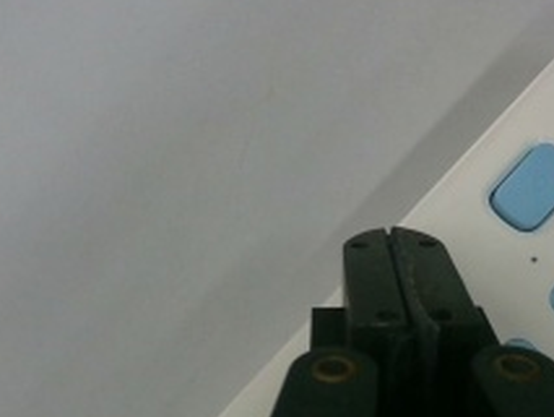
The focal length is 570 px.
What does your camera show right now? My dark gripper is over the edge of a white object with blue button-like parts, which lies on a plain grey surface.
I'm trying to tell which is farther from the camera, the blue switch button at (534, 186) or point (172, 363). I'd go with point (172, 363).
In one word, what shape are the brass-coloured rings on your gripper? Round
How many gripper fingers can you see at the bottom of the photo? There are two gripper fingers.
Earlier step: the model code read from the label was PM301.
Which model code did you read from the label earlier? PM301
